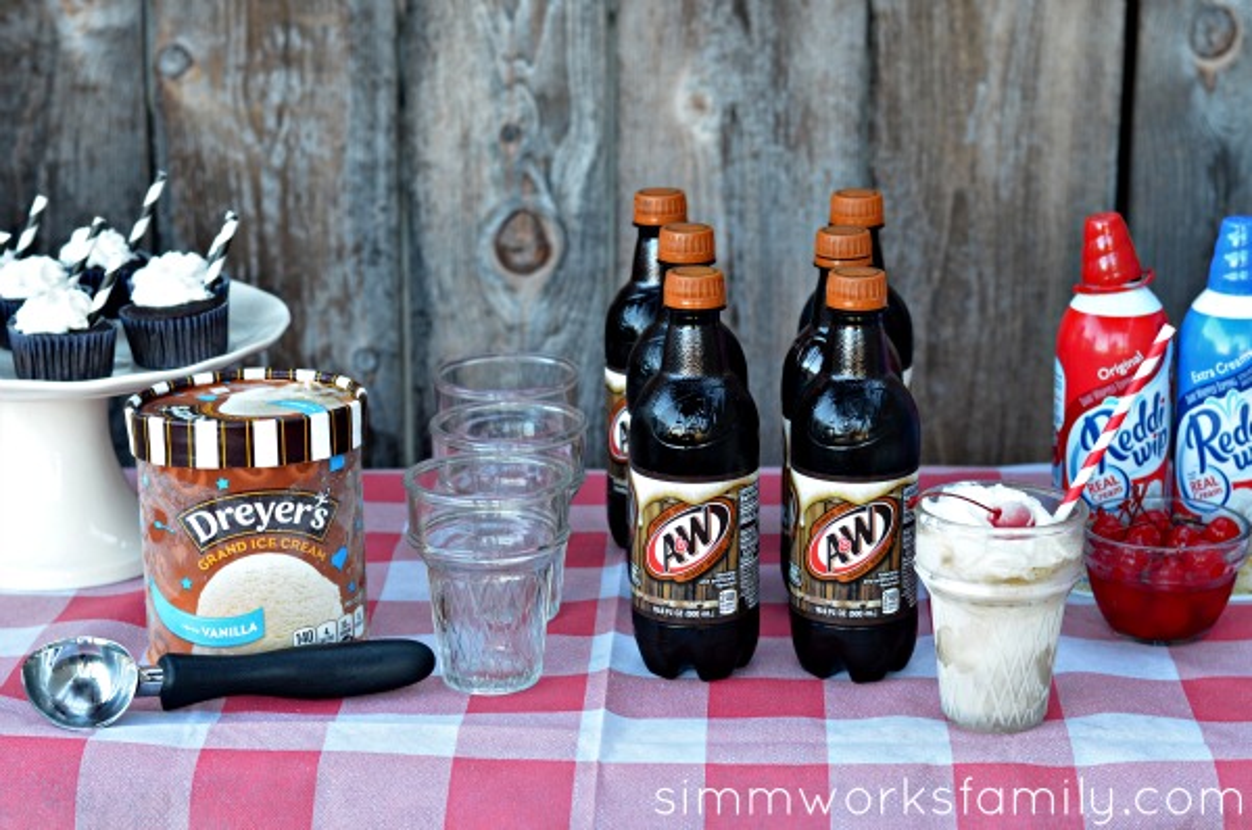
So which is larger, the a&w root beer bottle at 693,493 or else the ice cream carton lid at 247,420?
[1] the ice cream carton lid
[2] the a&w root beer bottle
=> 2
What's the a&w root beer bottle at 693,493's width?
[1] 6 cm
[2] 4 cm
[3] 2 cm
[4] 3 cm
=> 1
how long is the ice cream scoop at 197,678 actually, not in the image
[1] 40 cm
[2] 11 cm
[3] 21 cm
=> 3
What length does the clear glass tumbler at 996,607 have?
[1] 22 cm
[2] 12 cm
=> 2
